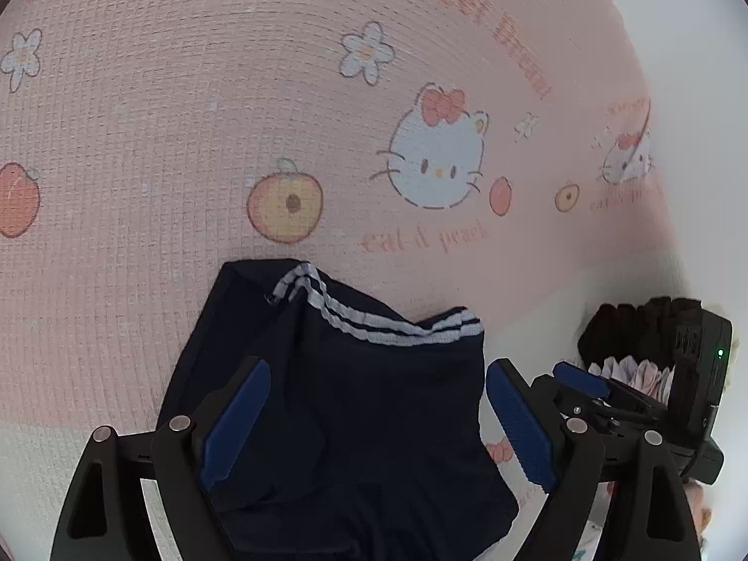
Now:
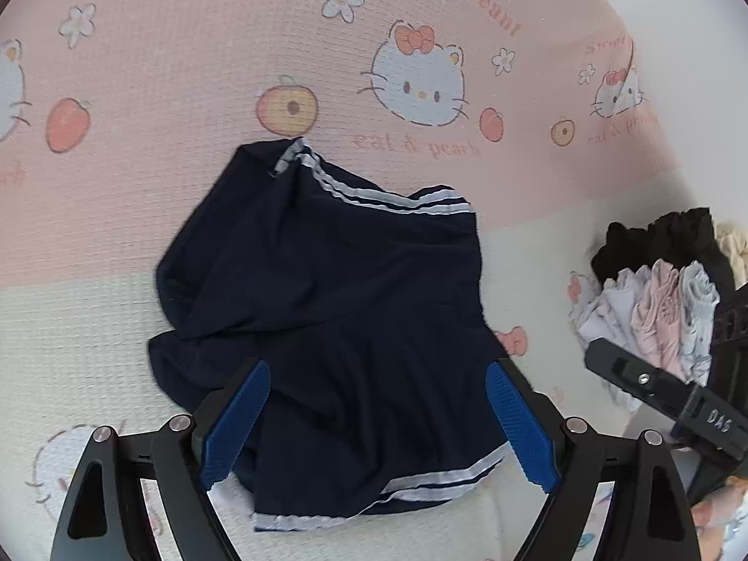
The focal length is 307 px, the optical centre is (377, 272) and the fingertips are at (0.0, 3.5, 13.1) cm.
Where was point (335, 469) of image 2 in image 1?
out of view
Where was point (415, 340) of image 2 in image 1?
[420, 481]
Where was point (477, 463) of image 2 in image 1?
out of view
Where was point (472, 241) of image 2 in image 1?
[478, 365]
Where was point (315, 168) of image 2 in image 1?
[323, 304]
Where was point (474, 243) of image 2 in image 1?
[479, 367]
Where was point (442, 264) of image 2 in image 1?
[449, 401]
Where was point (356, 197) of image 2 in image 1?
[365, 324]
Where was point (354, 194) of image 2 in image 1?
[363, 321]
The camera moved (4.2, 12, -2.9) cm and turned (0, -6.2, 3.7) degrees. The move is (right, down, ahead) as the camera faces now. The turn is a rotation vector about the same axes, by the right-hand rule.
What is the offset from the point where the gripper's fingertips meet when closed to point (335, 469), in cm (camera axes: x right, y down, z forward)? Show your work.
In image 1: out of view, so can't triangulate
Estimated depth ≈ 16.9 cm
Right of the camera ≈ -2.8 cm
Down from the camera ≈ 12.8 cm
From the fingertips = (right, down, depth) - fingertips = (-2.8, 12.8, 16.9) - (0.0, 3.5, 13.1) = (-2.8, 9.3, 3.8) cm
Between the fingers? no
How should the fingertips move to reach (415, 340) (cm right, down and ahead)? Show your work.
In image 1: (420, 481)
Lens distortion: too large to triangulate
Estimated depth ≈ 24.3 cm
Right of the camera = (x - centre x) * depth / focal length = (415 - 377) * 24.3 / 307 = 3.0 cm
Down from the camera = (y - centre y) * depth / focal length = (340 - 272) * 24.3 / 307 = 5.4 cm
From the fingertips = (right, down, depth) - fingertips = (3.0, 5.4, 24.3) - (0.0, 3.5, 13.1) = (3.0, 1.9, 11.2) cm
Between the fingers? no
